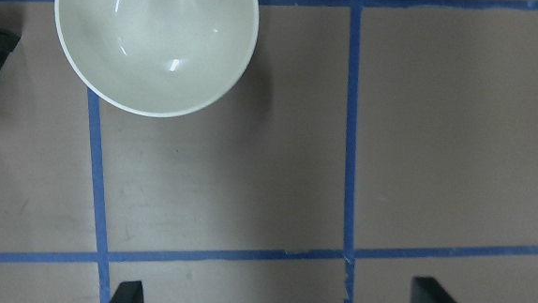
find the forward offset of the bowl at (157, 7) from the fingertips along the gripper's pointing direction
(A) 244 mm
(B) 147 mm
A

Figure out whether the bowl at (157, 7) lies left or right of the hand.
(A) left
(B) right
A

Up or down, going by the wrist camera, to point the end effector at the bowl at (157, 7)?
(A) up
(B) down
A

